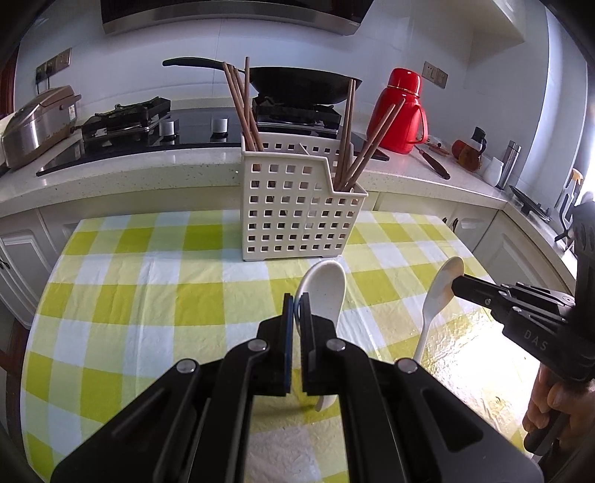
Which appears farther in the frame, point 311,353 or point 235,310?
point 235,310

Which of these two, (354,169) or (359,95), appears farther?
(359,95)

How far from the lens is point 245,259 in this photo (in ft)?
0.954

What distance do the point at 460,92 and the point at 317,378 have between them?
1.447m

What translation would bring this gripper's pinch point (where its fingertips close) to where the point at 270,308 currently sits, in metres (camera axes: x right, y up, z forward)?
(-0.028, -0.037, 0.118)

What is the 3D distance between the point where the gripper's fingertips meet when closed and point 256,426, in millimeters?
127

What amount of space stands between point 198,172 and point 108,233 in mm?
189

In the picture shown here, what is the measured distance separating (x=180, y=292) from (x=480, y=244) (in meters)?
0.992

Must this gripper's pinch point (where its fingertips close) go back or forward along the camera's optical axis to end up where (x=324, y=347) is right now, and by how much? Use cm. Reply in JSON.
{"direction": "back", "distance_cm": 4.9}

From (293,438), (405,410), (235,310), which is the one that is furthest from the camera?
(235,310)

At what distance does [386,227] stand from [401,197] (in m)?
0.089

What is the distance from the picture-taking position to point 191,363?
67 millimetres

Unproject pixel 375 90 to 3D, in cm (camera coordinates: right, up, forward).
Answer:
(34.1, 66.3, 78.5)

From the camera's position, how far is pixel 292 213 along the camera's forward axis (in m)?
0.256

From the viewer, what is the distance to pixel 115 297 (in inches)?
8.28

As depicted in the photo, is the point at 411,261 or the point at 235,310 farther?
the point at 411,261

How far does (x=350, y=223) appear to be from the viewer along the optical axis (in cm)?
28.9

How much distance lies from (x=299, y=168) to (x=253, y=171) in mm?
46

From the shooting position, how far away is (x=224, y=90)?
679mm

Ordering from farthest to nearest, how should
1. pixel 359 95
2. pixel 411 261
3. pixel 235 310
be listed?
pixel 359 95 → pixel 411 261 → pixel 235 310

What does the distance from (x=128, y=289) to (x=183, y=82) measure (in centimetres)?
78.3

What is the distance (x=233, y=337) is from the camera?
0.213 m

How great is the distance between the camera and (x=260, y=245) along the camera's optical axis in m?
0.281

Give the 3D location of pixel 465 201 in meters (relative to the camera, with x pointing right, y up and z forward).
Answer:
(0.442, 0.112, 0.476)

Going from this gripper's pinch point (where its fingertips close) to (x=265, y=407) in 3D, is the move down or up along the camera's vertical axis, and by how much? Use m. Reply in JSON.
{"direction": "down", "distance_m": 0.109}

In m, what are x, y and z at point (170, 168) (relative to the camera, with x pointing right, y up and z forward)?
(-0.179, 0.108, 0.280)

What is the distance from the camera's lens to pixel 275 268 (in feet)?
0.969
